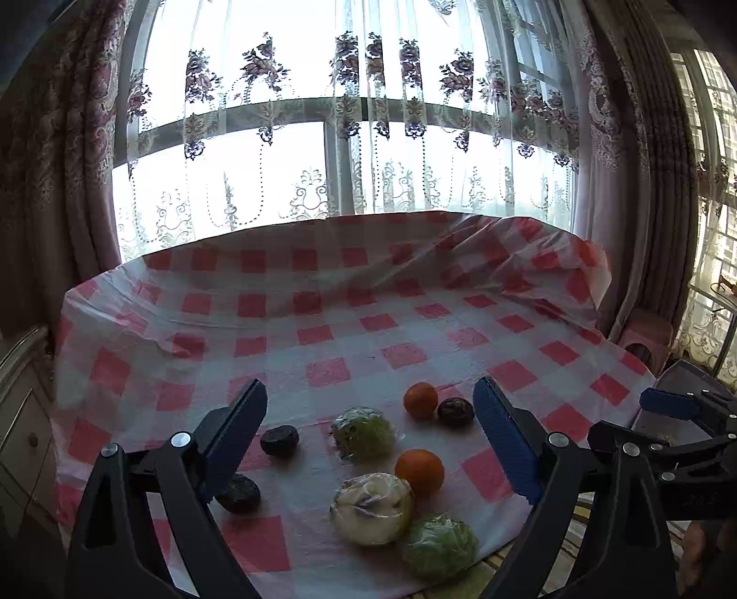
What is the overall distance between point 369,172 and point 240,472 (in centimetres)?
71.6

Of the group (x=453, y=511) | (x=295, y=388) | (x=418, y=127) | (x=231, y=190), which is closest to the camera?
(x=453, y=511)

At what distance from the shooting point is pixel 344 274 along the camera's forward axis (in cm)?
61.0

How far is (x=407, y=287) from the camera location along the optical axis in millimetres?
634

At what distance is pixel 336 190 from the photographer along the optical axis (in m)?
0.73

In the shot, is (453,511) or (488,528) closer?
(488,528)

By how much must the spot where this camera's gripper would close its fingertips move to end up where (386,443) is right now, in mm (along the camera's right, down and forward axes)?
(16, 95, 116)

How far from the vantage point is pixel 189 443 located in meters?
0.06

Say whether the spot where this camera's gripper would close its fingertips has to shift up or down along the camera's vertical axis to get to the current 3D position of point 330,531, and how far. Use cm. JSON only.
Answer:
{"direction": "down", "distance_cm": 14.8}

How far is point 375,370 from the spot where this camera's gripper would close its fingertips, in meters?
0.25

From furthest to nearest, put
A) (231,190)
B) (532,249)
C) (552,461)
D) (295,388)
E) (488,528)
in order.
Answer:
1. (231,190)
2. (532,249)
3. (295,388)
4. (488,528)
5. (552,461)

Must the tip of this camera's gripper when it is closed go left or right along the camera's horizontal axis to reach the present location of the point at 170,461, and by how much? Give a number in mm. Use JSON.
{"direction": "left", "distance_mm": 53}

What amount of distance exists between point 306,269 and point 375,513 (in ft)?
1.69

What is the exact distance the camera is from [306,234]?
2.012ft

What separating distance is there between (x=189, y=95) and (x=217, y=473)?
33.27 inches

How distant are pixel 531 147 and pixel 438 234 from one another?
0.63 meters

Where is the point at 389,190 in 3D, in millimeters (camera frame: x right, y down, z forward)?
(54, -315, 729)

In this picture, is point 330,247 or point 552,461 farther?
point 330,247

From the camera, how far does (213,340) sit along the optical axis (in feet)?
1.44

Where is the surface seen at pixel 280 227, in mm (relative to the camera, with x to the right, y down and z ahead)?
(-198, -173, 592)

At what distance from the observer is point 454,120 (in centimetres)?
68.8

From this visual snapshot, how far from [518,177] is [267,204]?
2.731 ft

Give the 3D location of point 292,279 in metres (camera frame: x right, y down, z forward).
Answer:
(-0.164, -0.056, 0.582)

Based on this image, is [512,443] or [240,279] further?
[240,279]

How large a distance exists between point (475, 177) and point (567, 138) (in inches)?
22.35

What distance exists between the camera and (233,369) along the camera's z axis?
0.38 meters

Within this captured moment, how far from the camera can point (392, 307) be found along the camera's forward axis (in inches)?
22.00
